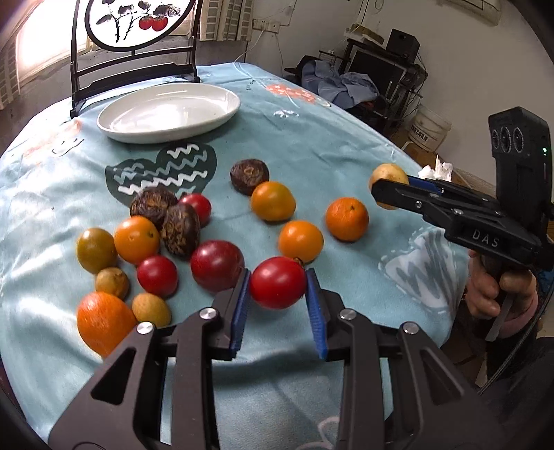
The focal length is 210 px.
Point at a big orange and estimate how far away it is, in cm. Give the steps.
Position in the image: (347, 217)
Edge pixels: (347, 197), (347, 241)
Span in the image = 241 − 197 = 44 px
True span ≈ 4.3 cm
Distance = focal length × true span ÷ span in the image = 210 × 4.3 ÷ 44 = 20.5 cm
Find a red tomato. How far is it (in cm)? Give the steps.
Position in the image: (277, 281)
Edge pixels: (250, 282), (306, 282)
Span in the image = 306 − 250 = 56 px
True span ≈ 3.0 cm
Distance = focal length × true span ÷ span in the image = 210 × 3.0 ÷ 56 = 11.2 cm
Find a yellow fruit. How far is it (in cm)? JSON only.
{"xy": [149, 308], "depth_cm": 11.1}
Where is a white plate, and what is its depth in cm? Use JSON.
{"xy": [173, 111], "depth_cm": 32.0}
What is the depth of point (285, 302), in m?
0.104
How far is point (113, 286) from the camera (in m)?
0.111
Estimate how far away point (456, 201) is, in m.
0.104
